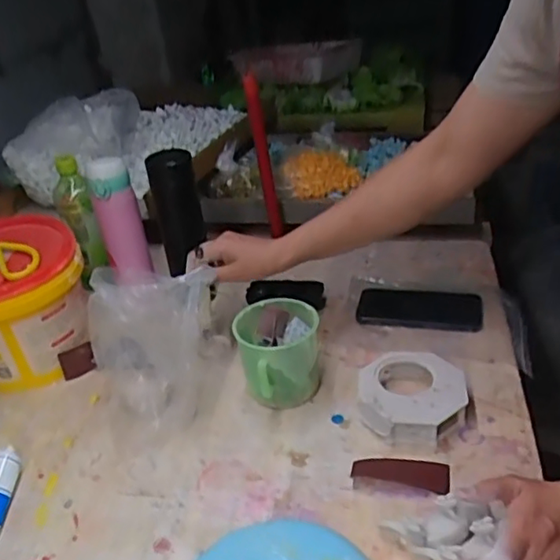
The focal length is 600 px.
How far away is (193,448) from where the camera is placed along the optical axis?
66.8 cm

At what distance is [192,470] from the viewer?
0.64 meters

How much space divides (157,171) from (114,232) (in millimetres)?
131

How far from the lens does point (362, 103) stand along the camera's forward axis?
169.8cm

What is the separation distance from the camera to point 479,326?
0.82 meters

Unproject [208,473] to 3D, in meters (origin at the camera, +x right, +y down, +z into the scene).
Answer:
(-0.078, 0.211, 0.636)

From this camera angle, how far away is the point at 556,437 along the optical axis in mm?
1866

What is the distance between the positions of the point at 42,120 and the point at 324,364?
777 mm

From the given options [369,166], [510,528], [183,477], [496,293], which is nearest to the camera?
[510,528]

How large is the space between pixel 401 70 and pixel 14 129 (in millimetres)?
1160

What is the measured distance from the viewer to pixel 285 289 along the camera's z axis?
0.93 m

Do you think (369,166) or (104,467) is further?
(369,166)

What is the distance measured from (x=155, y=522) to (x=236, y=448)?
4.70 inches

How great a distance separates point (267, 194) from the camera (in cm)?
118.3

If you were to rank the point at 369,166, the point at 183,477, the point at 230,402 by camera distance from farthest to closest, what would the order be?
the point at 369,166 > the point at 230,402 > the point at 183,477

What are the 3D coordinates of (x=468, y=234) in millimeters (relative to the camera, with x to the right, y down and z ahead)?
(334, -78, 1083)

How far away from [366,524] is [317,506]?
0.170 feet

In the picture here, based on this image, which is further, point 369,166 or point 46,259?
point 369,166

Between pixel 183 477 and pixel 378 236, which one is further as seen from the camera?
pixel 378 236

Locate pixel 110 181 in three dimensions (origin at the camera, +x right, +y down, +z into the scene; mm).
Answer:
(-242, -139, 863)

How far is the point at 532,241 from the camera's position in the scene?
64.20 inches

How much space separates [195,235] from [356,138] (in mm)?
763

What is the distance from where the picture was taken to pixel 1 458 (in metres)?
0.64
